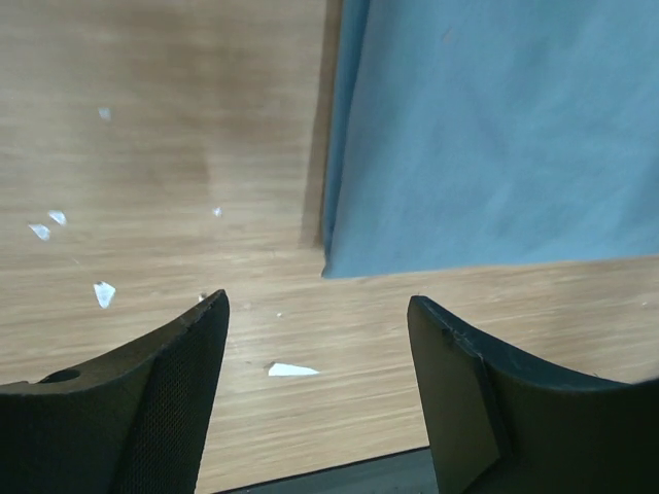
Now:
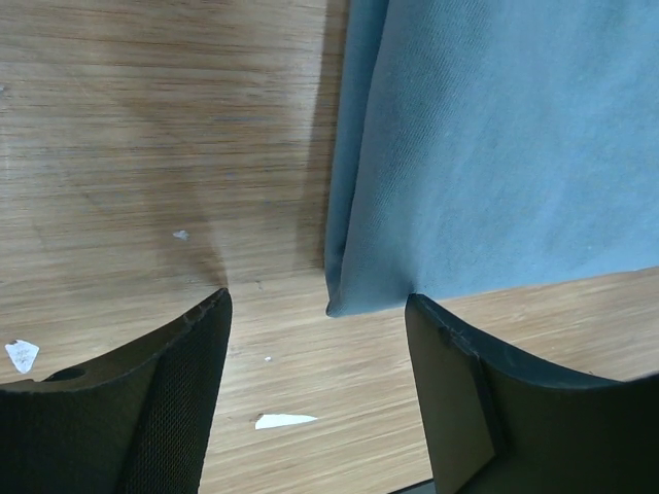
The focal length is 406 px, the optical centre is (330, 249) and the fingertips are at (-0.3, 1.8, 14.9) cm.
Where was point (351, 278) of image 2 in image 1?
[338, 249]
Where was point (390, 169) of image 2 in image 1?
[367, 167]
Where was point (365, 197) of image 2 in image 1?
[347, 188]
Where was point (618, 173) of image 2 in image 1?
[560, 176]
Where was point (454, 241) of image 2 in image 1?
[417, 224]
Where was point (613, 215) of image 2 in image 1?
[559, 210]
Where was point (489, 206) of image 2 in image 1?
[444, 198]
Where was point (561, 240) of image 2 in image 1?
[512, 228]
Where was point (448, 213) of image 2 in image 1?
[410, 201]
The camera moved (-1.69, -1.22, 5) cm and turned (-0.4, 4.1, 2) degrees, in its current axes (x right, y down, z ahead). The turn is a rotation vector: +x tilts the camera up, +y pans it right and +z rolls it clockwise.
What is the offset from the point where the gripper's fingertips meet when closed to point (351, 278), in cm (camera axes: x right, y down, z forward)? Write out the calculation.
Match in image 1: (338, 249)
Lens distortion: small
Corrected for the turn = (338, 249) rotated by (0.4, -4.1, -2) degrees = (309, 246)
Disparity in x = 309 − 351 = -42 px
Pixels from centre = 309 − 330 = -21 px
Depth = (focal length × move right − pixels from centre × move ahead) ÷ disparity = (406 × (-1.69) − (-21) × 5) ÷ (-42) = (-686.14 − (-105)) ÷ (-42) = -581.14 ÷ (-42) = 13.8 cm
Right of the camera = (x − centre x) × depth ÷ focal length = (351 − 330) × 13.8 ÷ 406 = 0.7 cm
Down from the camera = (y − centre y) × depth ÷ focal length = (278 − 249) × 13.8 ÷ 406 = 1.0 cm
From the fingertips = (right, down, depth) − fingertips = (0.7, 1.0, 13.8) − (-0.3, 1.8, 14.9) = (1.0, -0.8, -1.1) cm
Is that point where the fingertips would close? maybe
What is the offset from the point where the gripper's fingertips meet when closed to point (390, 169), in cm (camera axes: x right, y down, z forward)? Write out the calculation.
Match in image 1: (367, 167)
Lens distortion: small
Corrected for the turn = (367, 167) rotated by (0.4, -4.1, -2) degrees = (335, 164)
Disparity in x = 335 − 390 = -55 px
Pixels from centre = 335 − 330 = 5 px
Depth = (focal length × move right − pixels from centre × move ahead) ÷ disparity = (406 × (-1.69) − 5 × 5) ÷ (-55) = (-686.14 − 25) ÷ (-55) = -711.14 ÷ (-55) = 12.9 cm
Right of the camera = (x − centre x) × depth ÷ focal length = (390 − 330) × 12.9 ÷ 406 = 1.9 cm
Down from the camera = (y − centre y) × depth ÷ focal length = (169 − 249) × 12.9 ÷ 406 = -2.5 cm
From the fingertips = (right, down, depth) − fingertips = (1.9, -2.5, 12.9) − (-0.3, 1.8, 14.9) = (2.2, -4.3, -2.0) cm
Is that point where the fingertips would close? no
